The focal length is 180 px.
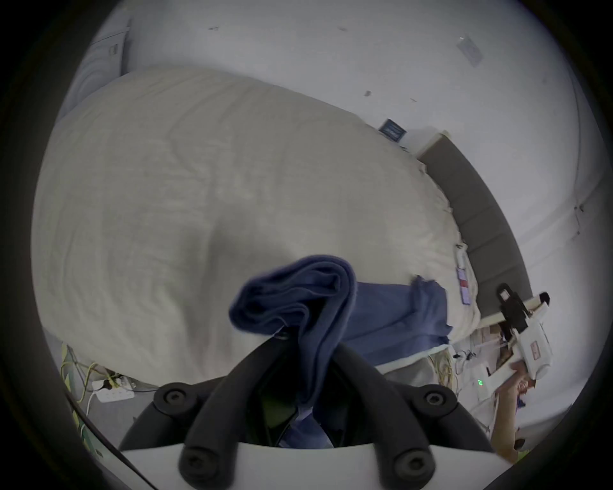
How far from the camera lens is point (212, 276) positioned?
0.755ft

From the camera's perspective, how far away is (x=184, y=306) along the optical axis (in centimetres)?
19.4

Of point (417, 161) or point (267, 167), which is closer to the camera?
point (267, 167)

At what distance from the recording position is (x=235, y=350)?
7.95 inches

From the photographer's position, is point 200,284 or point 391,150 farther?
point 391,150

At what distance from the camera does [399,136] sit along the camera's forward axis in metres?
1.02

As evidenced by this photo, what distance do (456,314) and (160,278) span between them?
0.82 m

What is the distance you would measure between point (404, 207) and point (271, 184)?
0.47 m

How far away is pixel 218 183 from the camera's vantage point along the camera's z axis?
11.50 inches

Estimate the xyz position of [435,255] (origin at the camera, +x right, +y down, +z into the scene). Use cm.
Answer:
(45.5, 3.4, 54.3)

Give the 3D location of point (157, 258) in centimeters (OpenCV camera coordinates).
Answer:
(-21.0, 1.9, 19.8)

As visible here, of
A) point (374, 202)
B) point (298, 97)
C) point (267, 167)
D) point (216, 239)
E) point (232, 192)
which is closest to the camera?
point (216, 239)

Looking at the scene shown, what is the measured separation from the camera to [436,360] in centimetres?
97.8

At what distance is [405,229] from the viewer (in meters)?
0.51

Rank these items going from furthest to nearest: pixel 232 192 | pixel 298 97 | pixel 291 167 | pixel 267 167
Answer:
pixel 298 97 > pixel 291 167 > pixel 267 167 > pixel 232 192

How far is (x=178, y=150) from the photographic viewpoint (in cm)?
27.8

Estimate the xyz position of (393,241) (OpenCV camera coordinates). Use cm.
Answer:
(23.4, -1.2, 45.6)

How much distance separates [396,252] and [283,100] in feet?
2.38

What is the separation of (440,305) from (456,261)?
1.220 feet

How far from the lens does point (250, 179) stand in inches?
12.89

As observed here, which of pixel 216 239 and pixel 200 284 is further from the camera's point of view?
pixel 216 239

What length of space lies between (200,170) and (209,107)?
11.47 inches

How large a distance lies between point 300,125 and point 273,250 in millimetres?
465
